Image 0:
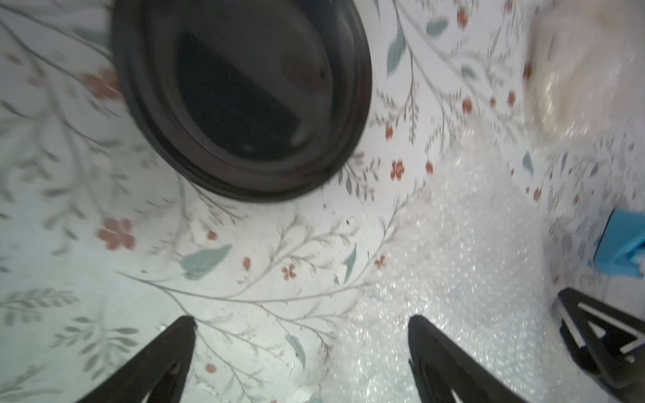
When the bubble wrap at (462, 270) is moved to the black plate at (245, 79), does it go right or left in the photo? Left.
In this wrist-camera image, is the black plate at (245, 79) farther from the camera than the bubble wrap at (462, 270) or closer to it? Closer.
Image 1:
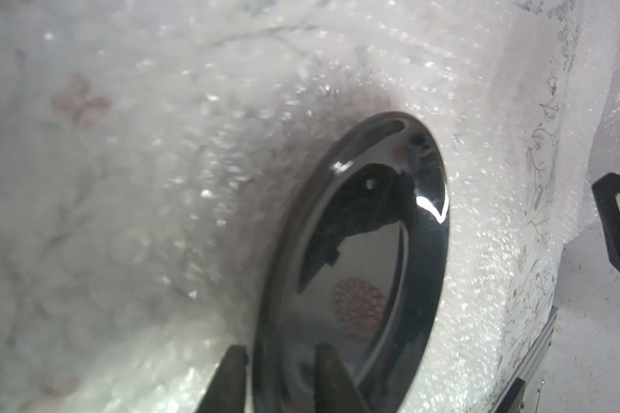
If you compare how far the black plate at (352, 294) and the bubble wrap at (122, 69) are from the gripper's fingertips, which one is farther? The bubble wrap.
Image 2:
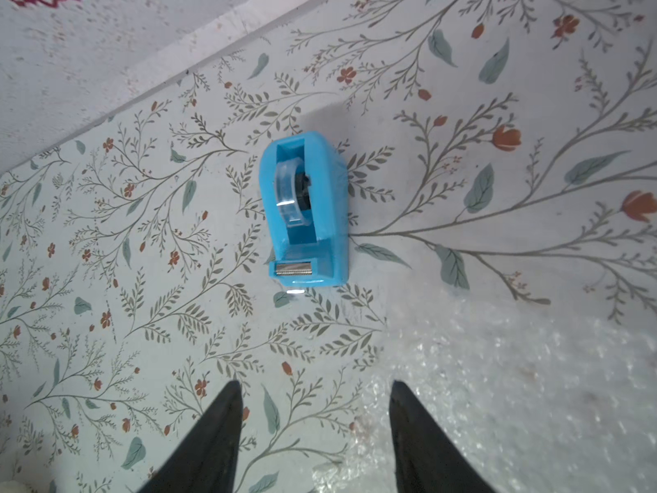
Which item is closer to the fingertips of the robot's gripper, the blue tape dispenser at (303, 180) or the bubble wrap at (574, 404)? The blue tape dispenser.
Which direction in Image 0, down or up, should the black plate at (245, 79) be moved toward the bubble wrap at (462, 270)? Down.
